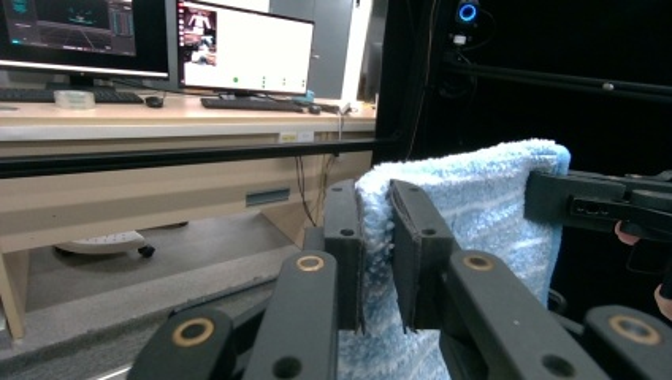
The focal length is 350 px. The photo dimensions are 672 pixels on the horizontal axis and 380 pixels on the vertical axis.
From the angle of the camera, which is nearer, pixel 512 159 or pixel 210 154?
pixel 512 159

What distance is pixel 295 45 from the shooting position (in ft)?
5.49

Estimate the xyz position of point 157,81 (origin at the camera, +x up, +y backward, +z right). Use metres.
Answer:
(0.477, -1.499, -0.784)

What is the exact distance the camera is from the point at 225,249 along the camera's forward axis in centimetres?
178.6

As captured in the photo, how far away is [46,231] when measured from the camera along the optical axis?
43.20 inches

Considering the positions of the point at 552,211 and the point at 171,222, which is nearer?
the point at 552,211

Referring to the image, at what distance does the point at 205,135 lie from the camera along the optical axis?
124.6cm

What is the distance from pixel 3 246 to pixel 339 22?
3965 mm

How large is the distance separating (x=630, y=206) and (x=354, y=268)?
143 millimetres

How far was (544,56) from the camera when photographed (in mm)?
1131

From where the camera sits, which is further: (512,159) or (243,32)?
(243,32)

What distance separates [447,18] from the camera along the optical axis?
1.28 meters

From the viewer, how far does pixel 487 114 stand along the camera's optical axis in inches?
51.82

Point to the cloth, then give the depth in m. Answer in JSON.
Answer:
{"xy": [378, 262], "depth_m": 0.097}

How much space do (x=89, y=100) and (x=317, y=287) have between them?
4.465 feet

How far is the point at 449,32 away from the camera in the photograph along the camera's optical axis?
4.292 feet

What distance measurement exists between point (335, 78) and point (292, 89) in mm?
2797

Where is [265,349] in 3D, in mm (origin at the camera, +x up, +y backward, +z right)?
(-24, -51, -11)
